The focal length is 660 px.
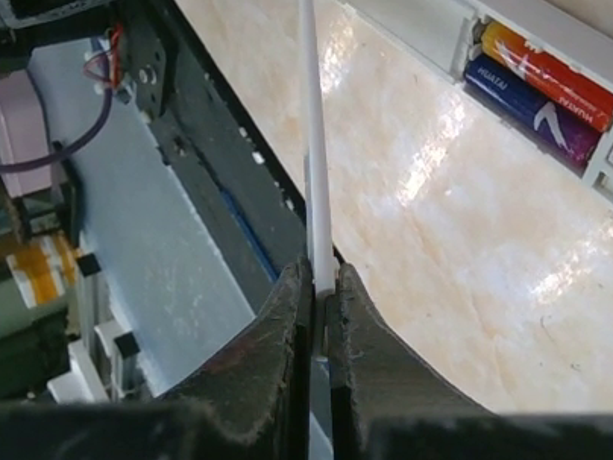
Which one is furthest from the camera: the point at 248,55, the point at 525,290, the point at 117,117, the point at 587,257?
the point at 117,117

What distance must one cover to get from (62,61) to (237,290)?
1.177 ft

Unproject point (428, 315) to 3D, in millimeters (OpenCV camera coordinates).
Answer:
(53, 37, 285)

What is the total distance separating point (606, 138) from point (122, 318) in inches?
30.32

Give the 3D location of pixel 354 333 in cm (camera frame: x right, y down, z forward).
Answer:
(0.7, 1.6, 10.2)

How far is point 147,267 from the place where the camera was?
2.127 ft

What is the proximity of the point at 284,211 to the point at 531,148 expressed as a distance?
0.183 meters

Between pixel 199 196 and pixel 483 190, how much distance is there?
265 mm

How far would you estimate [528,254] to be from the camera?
221 mm

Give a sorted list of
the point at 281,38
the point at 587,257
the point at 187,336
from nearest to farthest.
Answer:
the point at 587,257 → the point at 281,38 → the point at 187,336

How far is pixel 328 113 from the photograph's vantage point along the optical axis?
29.5 cm

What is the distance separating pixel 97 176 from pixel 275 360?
2.134ft

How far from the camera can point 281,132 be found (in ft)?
1.111

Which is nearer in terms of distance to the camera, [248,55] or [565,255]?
[565,255]

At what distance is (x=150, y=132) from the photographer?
504mm

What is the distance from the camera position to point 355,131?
28.3 cm

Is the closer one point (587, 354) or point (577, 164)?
point (577, 164)

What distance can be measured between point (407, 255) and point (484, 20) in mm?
129

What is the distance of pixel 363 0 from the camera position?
0.691 ft

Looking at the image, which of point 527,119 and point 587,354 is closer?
point 527,119

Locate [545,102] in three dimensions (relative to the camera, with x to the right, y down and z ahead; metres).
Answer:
(0.061, -0.033, 0.164)

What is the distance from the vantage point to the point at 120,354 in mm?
809

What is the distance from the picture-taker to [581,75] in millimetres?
155
